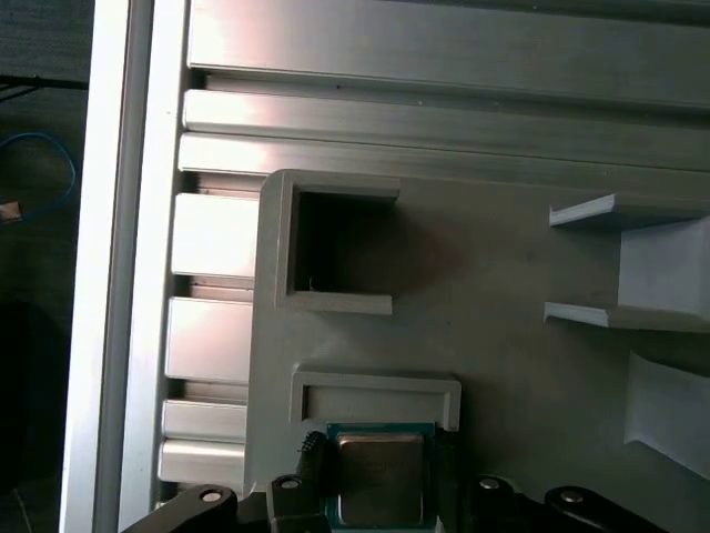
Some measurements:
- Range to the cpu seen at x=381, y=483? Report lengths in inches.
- 5.9 inches, roughly.
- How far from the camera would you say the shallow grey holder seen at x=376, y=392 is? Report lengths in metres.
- 0.155 metres.
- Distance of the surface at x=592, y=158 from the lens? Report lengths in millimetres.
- Roughly 172 millimetres.
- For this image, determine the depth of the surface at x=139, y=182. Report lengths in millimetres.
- It's 172 millimetres away.
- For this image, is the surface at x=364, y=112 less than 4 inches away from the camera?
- No
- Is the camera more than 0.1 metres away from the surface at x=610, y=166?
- Yes
